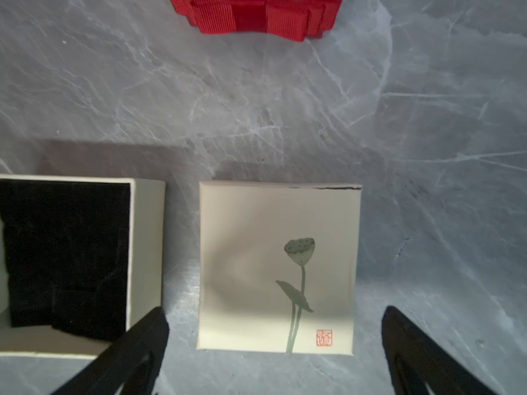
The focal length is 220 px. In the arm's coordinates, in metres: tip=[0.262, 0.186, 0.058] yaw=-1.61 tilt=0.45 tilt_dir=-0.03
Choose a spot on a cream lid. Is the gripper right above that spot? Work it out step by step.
Cream lid: pixel (255, 256)
Spot straight below the gripper: (275, 292)
Offset right in the picture ≈ -0.012 m
Offset up in the picture ≈ 0.018 m
Picture right, in the arm's axes = (cos(yaw), sin(yaw)) = (cos(-1.61), sin(-1.61)) = (-0.039, -0.999)
Picture up, in the arm's axes = (-sin(yaw), cos(yaw)) = (0.999, -0.039)
Move = offset right × picture right + offset up × picture up = -0.012 × (-0.039, -0.999) + 0.018 × (0.999, -0.039) = (0.018, 0.011) m
Target = tip + move = (0.262, 0.186) + (0.018, 0.011) = (0.280, 0.197) m
Distance to move = √(0.018² + 0.011²) = 0.021 m
Lined up (within 0.02 m)? 0.021 ≥ 0.02, so no
